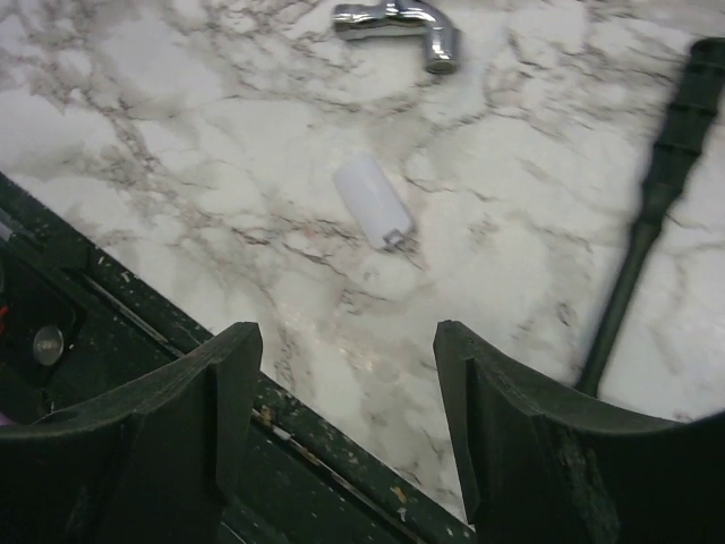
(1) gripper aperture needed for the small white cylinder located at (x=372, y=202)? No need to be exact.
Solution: 0.03m
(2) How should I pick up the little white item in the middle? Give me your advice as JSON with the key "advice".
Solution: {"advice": "Grip it gently across its narrow sides, near the middle, and lift it straight up."}
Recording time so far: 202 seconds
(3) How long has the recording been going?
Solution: 202 seconds
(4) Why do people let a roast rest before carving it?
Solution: Resting helps the meat hold on to its juices when it is cut.
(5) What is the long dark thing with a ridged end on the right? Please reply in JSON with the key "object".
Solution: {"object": "a black stick or rod with a ridged, grip-like end"}
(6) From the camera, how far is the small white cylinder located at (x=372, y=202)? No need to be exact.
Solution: 0.26m
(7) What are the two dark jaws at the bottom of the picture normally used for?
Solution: They are used to grip and hold objects.
